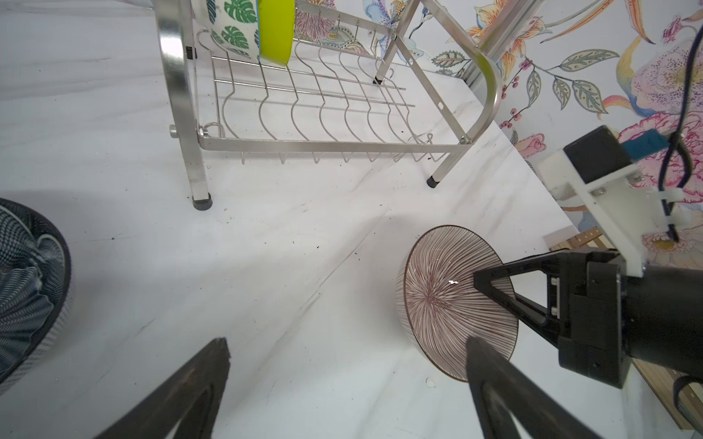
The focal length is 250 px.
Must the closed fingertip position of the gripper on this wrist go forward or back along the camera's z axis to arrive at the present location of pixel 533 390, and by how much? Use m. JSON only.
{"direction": "back", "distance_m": 0.027}

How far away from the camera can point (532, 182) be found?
50.6 centimetres

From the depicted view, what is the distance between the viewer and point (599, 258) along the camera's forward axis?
0.172 metres

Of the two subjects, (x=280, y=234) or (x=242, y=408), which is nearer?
(x=242, y=408)

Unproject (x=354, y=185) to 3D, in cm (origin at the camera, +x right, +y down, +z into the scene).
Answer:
(0.9, -3.5, 32.4)

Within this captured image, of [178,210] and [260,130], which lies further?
[260,130]

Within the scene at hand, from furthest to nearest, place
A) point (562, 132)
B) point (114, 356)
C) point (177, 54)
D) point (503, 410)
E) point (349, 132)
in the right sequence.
1. point (562, 132)
2. point (349, 132)
3. point (114, 356)
4. point (177, 54)
5. point (503, 410)

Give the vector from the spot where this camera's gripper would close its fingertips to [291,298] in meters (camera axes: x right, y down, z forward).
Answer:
(-0.051, 0.021, 0.130)

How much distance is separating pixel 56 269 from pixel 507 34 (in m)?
0.855

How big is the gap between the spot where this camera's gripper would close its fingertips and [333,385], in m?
0.135

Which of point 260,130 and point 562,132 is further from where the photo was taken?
point 562,132

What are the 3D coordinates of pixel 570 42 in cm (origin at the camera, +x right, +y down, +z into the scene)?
(46.8, -33.8, 51.9)

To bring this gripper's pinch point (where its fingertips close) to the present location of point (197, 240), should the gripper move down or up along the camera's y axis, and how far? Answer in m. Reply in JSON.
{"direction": "up", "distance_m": 0.029}

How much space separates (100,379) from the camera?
158mm

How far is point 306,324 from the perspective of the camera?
0.218 metres

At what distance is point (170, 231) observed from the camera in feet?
0.712

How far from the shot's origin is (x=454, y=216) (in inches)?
14.33

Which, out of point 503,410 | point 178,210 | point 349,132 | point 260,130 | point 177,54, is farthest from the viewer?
point 349,132

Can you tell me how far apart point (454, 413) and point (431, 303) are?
0.090m

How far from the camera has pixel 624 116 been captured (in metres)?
0.460

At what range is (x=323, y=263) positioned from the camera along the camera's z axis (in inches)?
9.94

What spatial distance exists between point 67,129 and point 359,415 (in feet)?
1.156

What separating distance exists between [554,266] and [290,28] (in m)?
0.308

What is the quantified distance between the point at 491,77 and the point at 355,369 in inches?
12.71

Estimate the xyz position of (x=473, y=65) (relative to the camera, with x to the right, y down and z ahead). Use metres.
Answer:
(0.347, -0.382, 0.680)

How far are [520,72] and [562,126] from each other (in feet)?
0.546

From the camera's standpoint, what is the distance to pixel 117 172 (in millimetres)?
226
